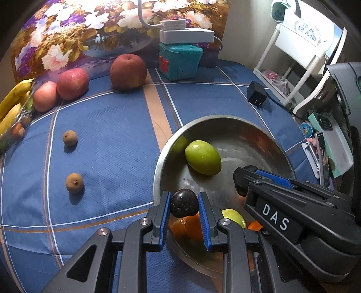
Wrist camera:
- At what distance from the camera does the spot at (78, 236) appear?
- 11.9 centimeters
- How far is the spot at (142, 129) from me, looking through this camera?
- 20.6 centimeters
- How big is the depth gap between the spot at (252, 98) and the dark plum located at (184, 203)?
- 18.2 centimeters
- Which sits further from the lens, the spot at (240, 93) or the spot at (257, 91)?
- the spot at (240, 93)
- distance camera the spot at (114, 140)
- 18.9 centimeters
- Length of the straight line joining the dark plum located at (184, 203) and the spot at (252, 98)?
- 31.3 centimeters
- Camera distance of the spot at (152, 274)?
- 12.0 centimeters
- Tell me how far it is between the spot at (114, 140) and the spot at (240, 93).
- 31.8 centimeters
